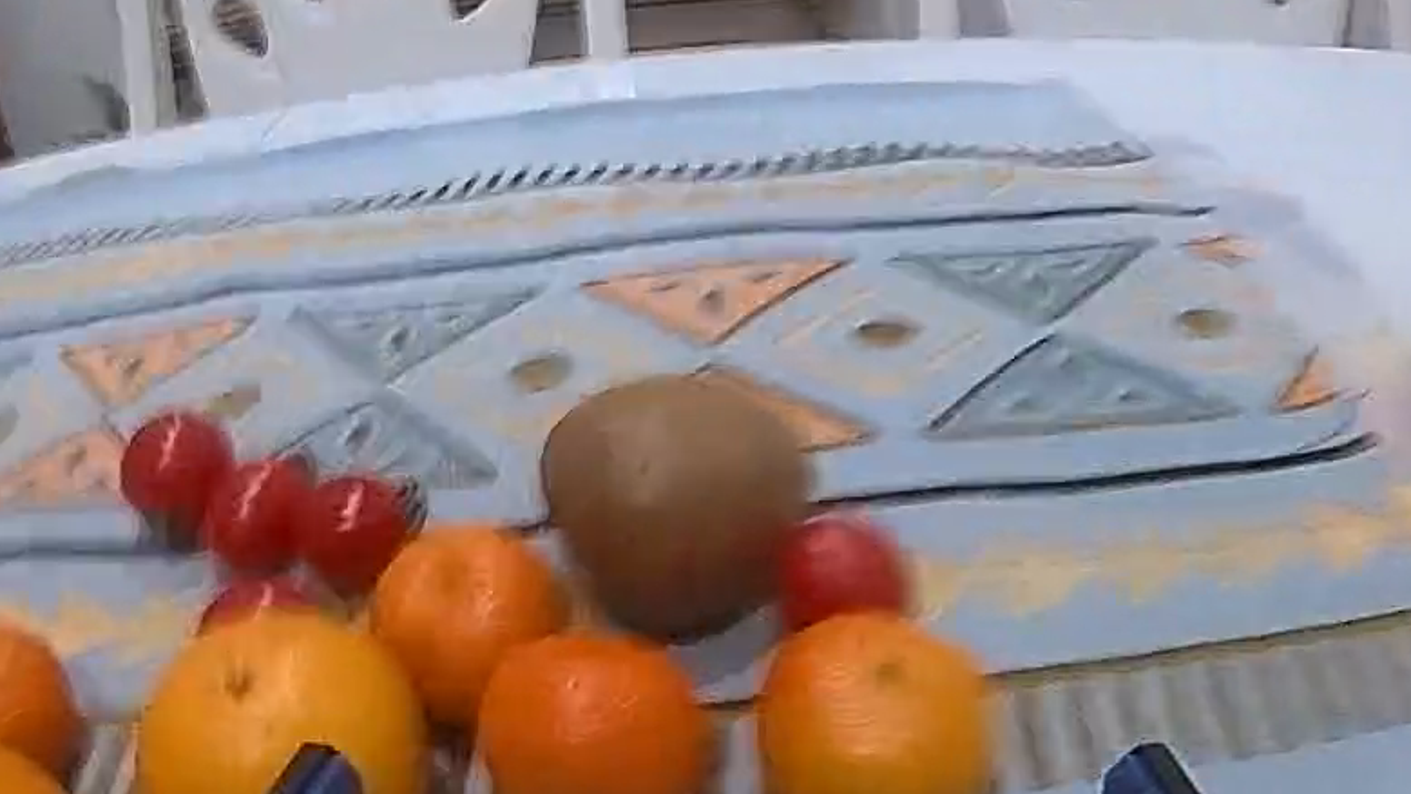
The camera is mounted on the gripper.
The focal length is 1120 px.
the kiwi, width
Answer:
About 2.0 in.
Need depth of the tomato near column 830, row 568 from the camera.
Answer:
About 8.7 in.
